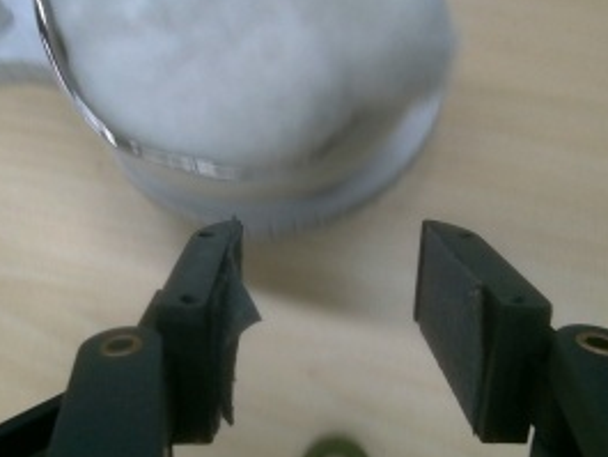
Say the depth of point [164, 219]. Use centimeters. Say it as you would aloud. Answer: Twenty-three centimetres
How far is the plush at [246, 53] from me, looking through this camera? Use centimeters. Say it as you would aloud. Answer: Thirteen centimetres
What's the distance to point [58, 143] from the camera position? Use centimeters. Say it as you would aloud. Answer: Twenty-four centimetres
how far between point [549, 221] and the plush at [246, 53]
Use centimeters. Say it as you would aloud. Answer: Sixteen centimetres
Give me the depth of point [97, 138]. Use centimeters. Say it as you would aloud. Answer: Twenty-four centimetres
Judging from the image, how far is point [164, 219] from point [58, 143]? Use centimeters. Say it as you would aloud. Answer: Seven centimetres
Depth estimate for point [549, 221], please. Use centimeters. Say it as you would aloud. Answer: Twenty-three centimetres
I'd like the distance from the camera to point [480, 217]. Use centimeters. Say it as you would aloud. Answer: Twenty-three centimetres
